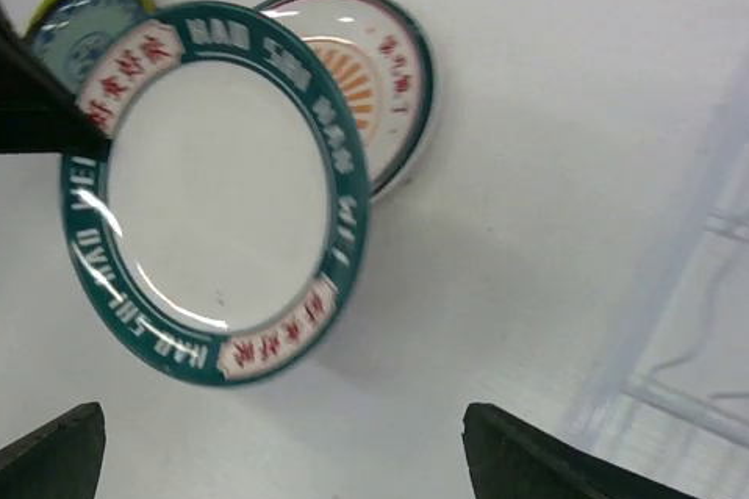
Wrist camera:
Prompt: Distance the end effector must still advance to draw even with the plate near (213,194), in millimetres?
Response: Something like 203 millimetres.

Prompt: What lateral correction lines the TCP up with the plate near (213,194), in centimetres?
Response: Close to 3.9 centimetres to the left.

